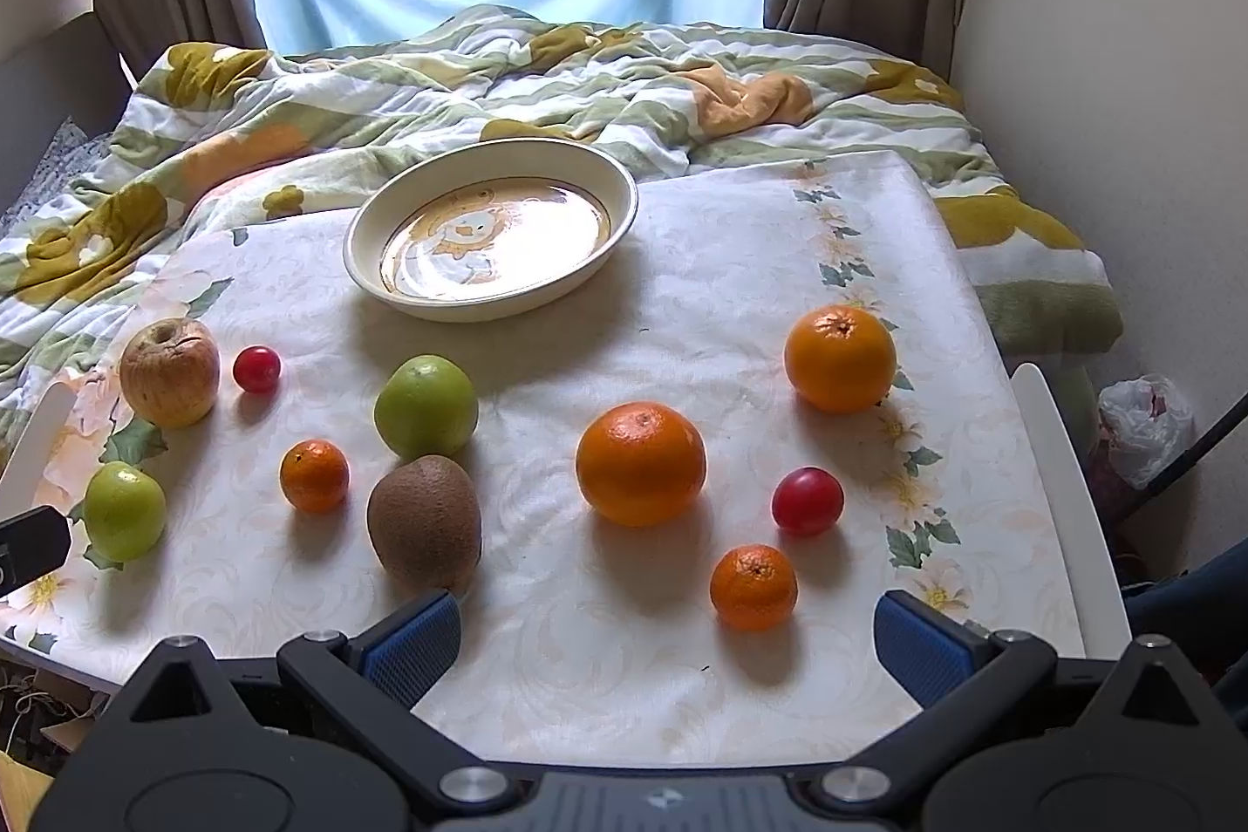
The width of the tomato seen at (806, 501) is 3.3 centimeters.
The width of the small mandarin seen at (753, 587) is 3.5 centimeters.
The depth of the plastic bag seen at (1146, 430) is 63.6 centimeters.
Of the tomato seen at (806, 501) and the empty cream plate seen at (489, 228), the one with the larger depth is the empty cream plate.
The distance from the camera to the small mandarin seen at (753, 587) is 24.6 centimeters.
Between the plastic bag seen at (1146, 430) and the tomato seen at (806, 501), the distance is 64.6 centimeters.
